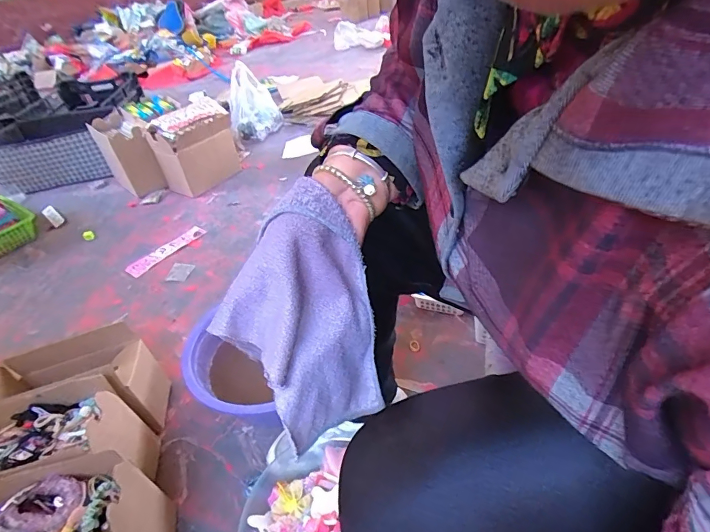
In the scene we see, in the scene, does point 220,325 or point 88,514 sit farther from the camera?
point 88,514

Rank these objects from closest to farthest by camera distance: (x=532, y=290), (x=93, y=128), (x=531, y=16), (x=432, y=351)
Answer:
(x=531, y=16) → (x=532, y=290) → (x=432, y=351) → (x=93, y=128)

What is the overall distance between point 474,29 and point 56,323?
1223 mm

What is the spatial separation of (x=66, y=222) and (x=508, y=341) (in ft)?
5.212

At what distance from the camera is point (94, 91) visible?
225.3cm

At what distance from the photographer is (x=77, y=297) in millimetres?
1114

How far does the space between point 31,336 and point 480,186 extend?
4.000 feet

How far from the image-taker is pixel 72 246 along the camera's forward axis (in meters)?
1.258

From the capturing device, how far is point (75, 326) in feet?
3.117

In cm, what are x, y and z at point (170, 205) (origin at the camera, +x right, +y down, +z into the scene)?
(-61.7, -20.4, 139.6)

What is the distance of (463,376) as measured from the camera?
0.766m

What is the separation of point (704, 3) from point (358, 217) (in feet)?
0.842

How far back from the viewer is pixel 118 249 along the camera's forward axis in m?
1.217

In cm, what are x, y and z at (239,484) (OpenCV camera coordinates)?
(-18.1, 34.3, 65.4)

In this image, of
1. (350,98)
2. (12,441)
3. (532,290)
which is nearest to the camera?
(532,290)

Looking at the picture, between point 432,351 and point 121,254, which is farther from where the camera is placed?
point 121,254

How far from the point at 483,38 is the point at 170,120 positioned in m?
1.315

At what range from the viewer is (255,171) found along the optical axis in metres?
1.519

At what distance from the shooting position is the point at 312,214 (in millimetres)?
309

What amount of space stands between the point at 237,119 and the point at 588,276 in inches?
70.15

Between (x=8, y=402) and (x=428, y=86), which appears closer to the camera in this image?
(x=428, y=86)

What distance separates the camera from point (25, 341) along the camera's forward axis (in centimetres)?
101.4

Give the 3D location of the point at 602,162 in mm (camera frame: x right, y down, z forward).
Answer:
(74, -31, 125)
